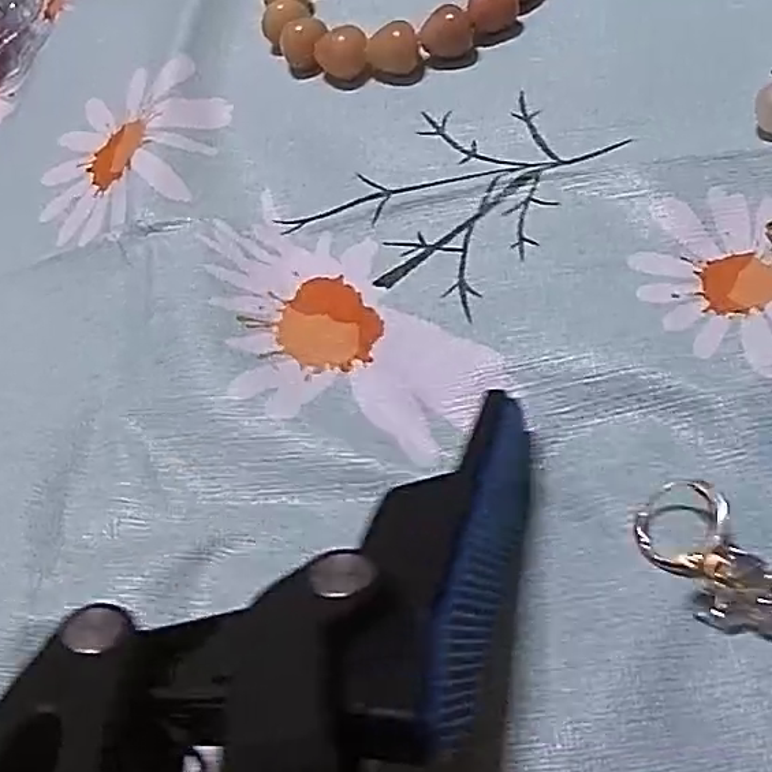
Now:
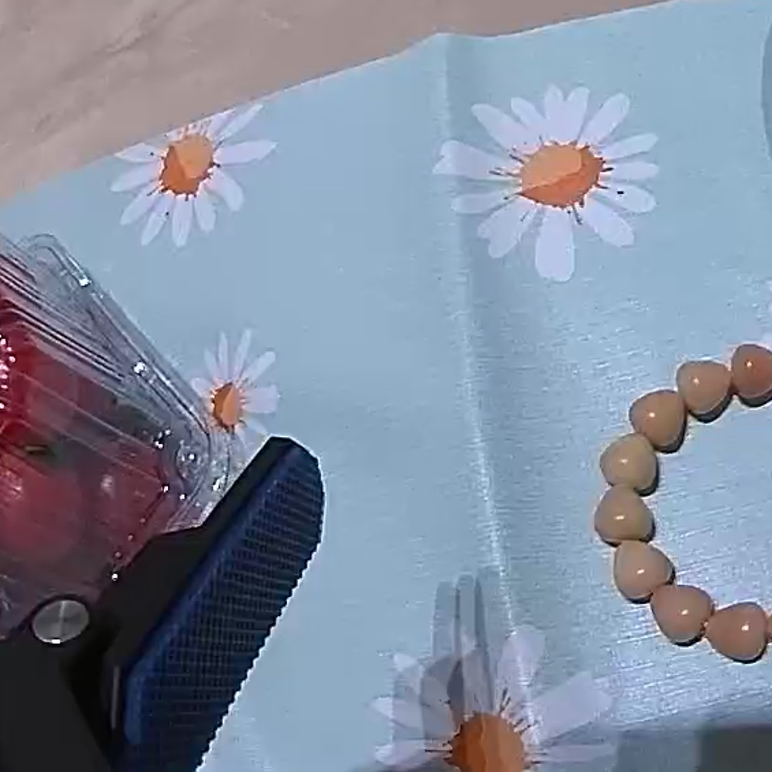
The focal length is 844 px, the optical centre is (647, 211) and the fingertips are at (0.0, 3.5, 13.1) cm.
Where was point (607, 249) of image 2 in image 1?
out of view
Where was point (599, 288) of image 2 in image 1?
out of view
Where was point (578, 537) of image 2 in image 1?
[252, 20]
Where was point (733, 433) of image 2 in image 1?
out of view
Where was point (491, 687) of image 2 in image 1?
[142, 102]
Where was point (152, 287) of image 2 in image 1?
out of view
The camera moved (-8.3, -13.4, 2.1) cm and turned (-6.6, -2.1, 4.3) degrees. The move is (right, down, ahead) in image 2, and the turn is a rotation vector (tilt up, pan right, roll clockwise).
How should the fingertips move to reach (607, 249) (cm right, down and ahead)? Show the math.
Same point in image 1: out of view, so can't triangulate
Estimated depth ≈ 21.2 cm
Right of the camera = (x - centre x) · depth / focal length = (607 - 647) · 21.2 / 844 = -1.0 cm
Down from the camera = (y - centre y) · depth / focal length = (249 - 211) · 21.2 / 844 = 1.0 cm
From the fingertips = (right, down, depth) - fingertips = (-1.0, 1.0, 21.2) - (0.0, 3.5, 13.1) = (-1.0, -2.5, 8.1) cm
Between the fingers? no
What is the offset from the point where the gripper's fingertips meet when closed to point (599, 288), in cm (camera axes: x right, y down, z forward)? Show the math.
Same point in image 1: out of view, so can't triangulate
Estimated depth ≈ 20.5 cm
Right of the camera = (x - centre x) · depth / focal length = (599 - 647) · 20.5 / 844 = -1.2 cm
Down from the camera = (y - centre y) · depth / focal length = (288 - 211) · 20.5 / 844 = 1.9 cm
From the fingertips = (right, down, depth) - fingertips = (-1.2, 1.9, 20.5) - (0.0, 3.5, 13.1) = (-1.2, -1.6, 7.4) cm
Between the fingers? no
